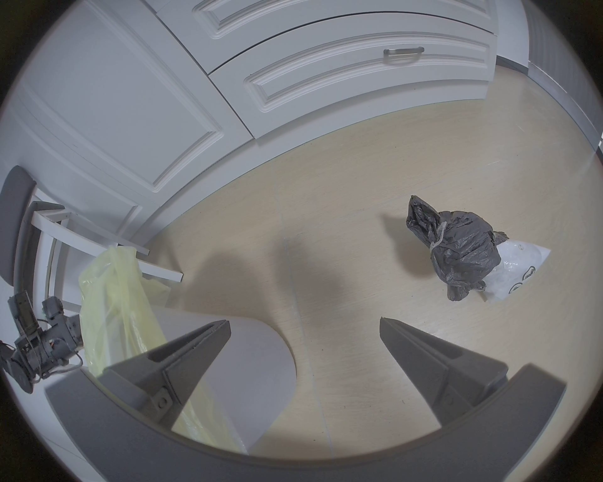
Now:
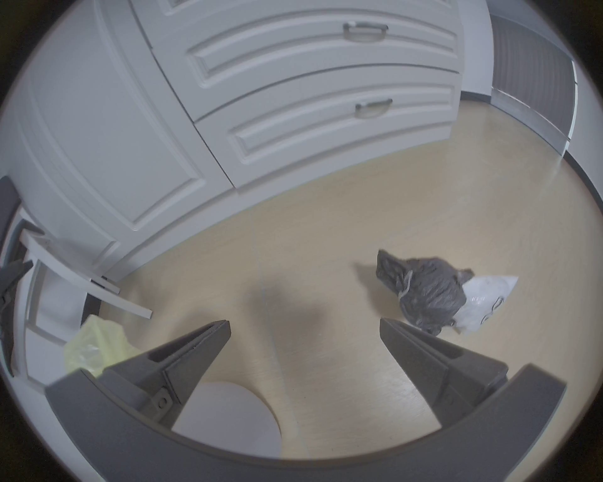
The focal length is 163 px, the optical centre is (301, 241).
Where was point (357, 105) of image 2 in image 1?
[385, 51]
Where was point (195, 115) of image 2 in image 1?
[209, 67]
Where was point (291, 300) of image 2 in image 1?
[314, 250]
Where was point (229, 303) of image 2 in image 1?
[251, 254]
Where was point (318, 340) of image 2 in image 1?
[340, 291]
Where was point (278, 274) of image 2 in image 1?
[301, 224]
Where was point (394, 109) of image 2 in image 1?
[426, 58]
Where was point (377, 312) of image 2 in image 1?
[404, 266]
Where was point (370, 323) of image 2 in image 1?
[395, 277]
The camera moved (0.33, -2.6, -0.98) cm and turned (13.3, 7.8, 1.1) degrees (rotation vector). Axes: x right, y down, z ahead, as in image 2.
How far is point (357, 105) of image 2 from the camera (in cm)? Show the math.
Same point in image 1: (385, 51)
Lens distortion: too large to triangulate
Estimated depth ≈ 30.4 cm
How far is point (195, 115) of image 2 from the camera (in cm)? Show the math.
Same point in image 1: (209, 67)
Lens distortion: too large to triangulate
Estimated depth ≈ 23.2 cm
